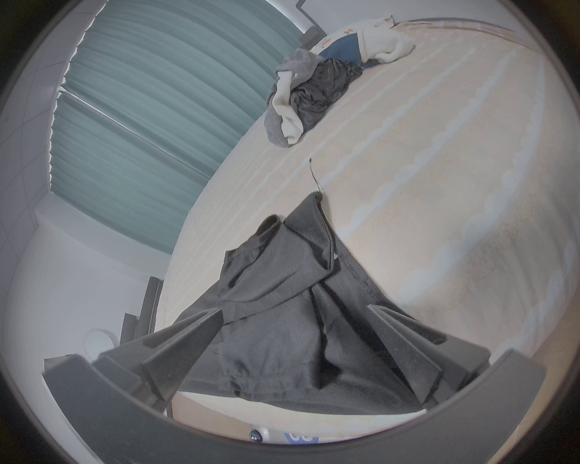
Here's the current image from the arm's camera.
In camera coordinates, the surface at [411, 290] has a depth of eight centimetres.
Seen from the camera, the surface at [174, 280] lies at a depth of sixty-four centimetres.
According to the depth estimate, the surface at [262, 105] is one hundred nineteen centimetres from the camera.
